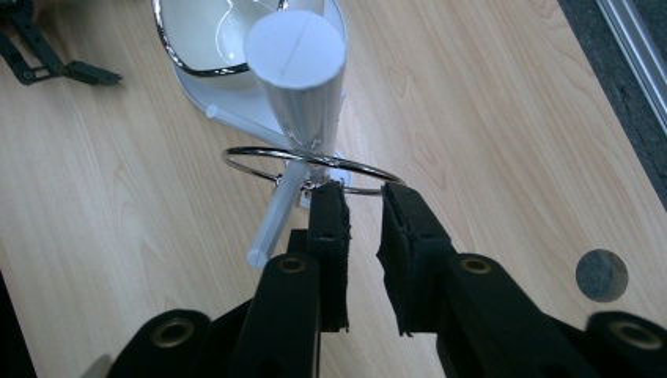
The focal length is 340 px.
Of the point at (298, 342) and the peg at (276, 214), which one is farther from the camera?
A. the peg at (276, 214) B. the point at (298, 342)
A
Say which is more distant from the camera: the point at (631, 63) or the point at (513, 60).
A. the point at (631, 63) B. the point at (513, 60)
A
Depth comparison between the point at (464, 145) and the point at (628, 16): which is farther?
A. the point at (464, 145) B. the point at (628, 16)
B
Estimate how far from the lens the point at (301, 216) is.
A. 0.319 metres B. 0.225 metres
A
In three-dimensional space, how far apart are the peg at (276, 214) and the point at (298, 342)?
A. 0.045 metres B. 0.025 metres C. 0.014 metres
A
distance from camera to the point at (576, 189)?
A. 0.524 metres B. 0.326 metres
B
